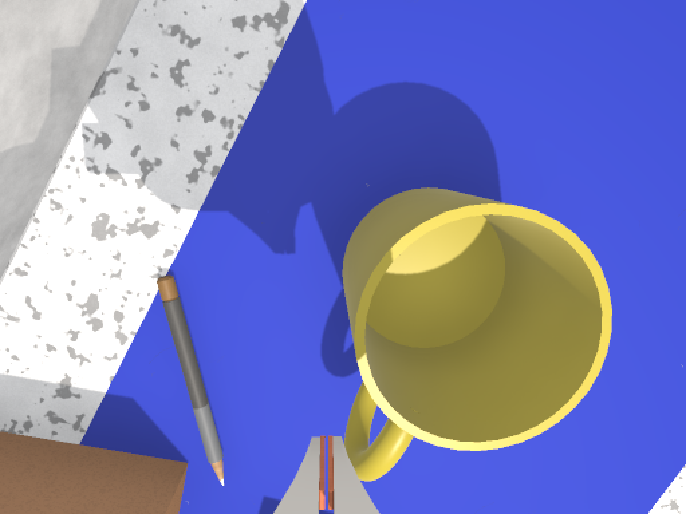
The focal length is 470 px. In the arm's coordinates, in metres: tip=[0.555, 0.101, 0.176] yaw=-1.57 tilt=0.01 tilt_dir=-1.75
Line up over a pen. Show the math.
Pen: at (192, 372)
Spot straight below the gripper: (324, 335)
Gap right in the picture ~ -0.059 m
Gap up in the picture ~ -0.014 m
Picture right, in the arm's axes = (cos(yaw), sin(yaw)) = (cos(-1.57), sin(-1.57)) = (0.001, -1.000)
Picture up, in the arm's axes = (-sin(yaw), cos(yaw)) = (1.000, 0.001)
Move = gap right * picture right + gap up * picture up = -0.059 * (0.001, -1.000) + (-0.014) * (1.000, 0.001) = (-0.014, 0.059) m
New position = tip + move = (0.555, 0.101) + (-0.014, 0.059) = (0.541, 0.160) m
Distance to move = sqrt((-0.014)**2 + 0.059**2) = 0.061 m
Already lined up (within 0.02 m)? 0.061 >= 0.02, so no
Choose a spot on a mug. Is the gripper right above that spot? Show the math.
Mug: at (468, 324)
Spot straight below the gripper: (324, 335)
Gap right in the picture ~ 0.066 m
Gap up in the picture ~ 0.006 m
Picture right, in the arm's axes = (cos(yaw), sin(yaw)) = (cos(-1.57), sin(-1.57)) = (0.001, -1.000)
Picture up, in the arm's axes = (-sin(yaw), cos(yaw)) = (1.000, 0.001)
Move = gap right * picture right + gap up * picture up = 0.066 * (0.001, -1.000) + 0.006 * (1.000, 0.001) = (0.006, -0.066) m
New position = tip + move = (0.555, 0.101) + (0.006, -0.066) = (0.561, 0.035) m
Distance to move = sqrt(0.006**2 + (-0.066)**2) = 0.066 m
Lined up (within 0.02 m)? 0.066 >= 0.02, so no
